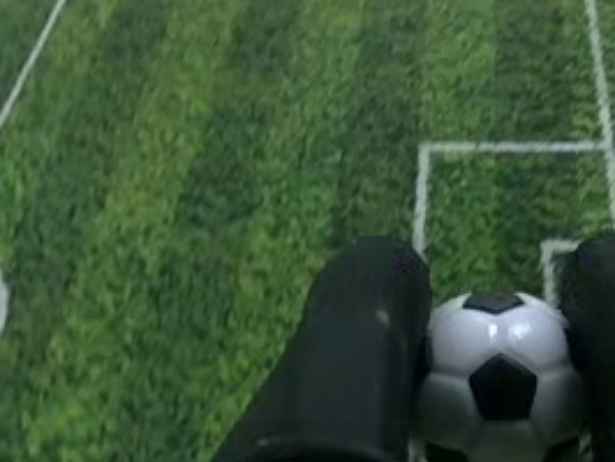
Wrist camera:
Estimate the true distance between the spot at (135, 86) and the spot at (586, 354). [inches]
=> 4.5
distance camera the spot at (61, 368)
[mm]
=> 132
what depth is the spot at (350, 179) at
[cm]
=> 14.7
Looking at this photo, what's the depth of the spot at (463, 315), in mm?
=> 92
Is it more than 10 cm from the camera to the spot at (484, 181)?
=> yes
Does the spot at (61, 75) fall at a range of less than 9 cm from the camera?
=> no
